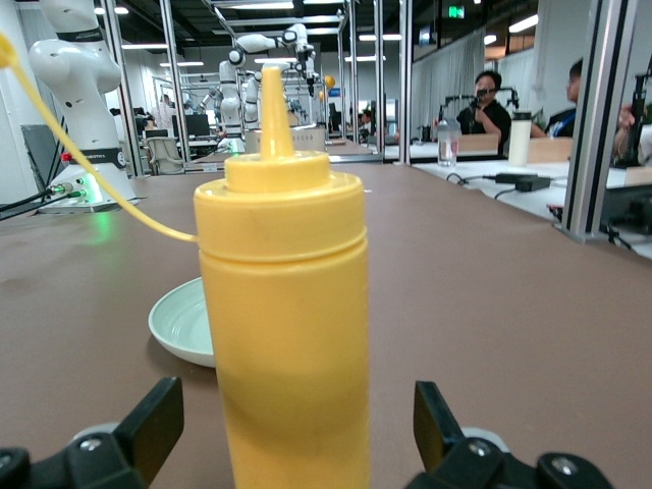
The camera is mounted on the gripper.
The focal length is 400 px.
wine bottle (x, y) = Wine bottle not visible
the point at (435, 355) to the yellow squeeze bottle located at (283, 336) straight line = 227 millimetres
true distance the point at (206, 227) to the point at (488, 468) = 103 millimetres
